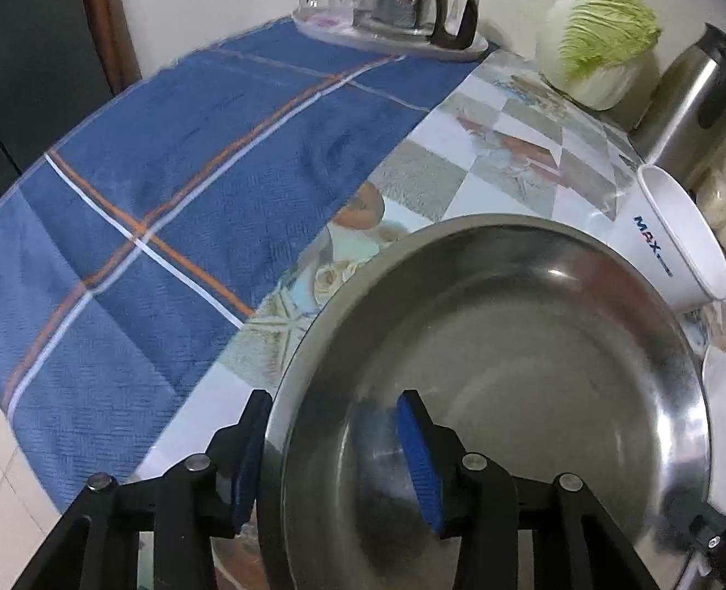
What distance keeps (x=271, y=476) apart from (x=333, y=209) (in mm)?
133

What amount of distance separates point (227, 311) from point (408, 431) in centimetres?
9.1

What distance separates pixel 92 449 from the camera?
0.10 m

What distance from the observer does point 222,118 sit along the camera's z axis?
20.9cm

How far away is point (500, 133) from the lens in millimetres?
242

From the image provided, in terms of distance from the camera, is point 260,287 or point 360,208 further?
point 360,208

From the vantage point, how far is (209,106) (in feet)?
0.71

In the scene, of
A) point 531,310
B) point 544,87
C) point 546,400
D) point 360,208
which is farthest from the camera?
point 544,87

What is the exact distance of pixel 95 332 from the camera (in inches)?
4.87

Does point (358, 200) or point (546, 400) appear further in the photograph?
point (358, 200)

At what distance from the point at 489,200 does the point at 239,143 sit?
0.17 meters

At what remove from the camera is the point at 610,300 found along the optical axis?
0.517 ft

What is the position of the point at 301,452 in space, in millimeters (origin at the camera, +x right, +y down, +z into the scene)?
(-19, 50, 99)

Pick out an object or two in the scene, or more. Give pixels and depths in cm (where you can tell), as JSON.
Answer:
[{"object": "steel plate", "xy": [498, 407], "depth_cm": 13.2}, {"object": "glass jug", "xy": [409, 6]}, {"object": "blue checked cloth", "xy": [179, 208], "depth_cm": 16.5}, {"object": "patterned tablecloth", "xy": [486, 154], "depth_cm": 22.2}, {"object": "cabbage", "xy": [598, 38]}, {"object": "steel flask", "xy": [697, 99]}]

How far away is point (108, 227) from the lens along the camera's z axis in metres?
0.15

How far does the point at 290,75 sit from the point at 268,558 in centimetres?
32.7

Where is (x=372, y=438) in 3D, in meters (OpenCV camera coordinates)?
(0.004, 0.054, 0.120)

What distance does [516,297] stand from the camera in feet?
0.52
